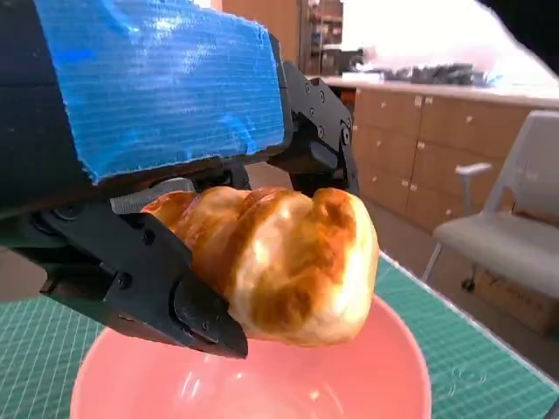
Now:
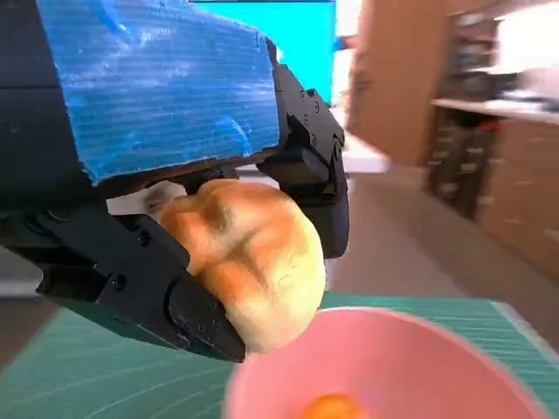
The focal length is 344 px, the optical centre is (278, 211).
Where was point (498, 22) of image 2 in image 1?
[342, 4]
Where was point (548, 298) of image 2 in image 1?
[410, 238]
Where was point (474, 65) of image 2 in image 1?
[327, 43]
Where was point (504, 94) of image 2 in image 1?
[354, 68]
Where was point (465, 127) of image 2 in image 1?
hidden
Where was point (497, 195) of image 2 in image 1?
[361, 159]
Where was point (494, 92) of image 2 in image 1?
[347, 66]
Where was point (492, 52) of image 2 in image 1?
[341, 31]
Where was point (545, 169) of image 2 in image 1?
[394, 131]
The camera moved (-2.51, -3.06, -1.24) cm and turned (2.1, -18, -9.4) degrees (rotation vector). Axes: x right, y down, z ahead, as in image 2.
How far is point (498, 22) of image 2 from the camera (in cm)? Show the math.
In image 1: (342, 4)
Lens distortion: small
Without the rotation = (342, 4) rotated by (-2.1, 18, 9.4) degrees = (500, 18)
Shift in y = 18 − 22 = -4 px, too small to triangulate
Depth ≈ 286.7 cm
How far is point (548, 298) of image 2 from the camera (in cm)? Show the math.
In image 1: (410, 238)
Lens distortion: small
Without the rotation = (410, 238) rotated by (-2.1, 18, 9.4) degrees = (548, 293)
Shift in y = 293 − 298 = -5 px, too small to triangulate
Depth ≈ 177.4 cm
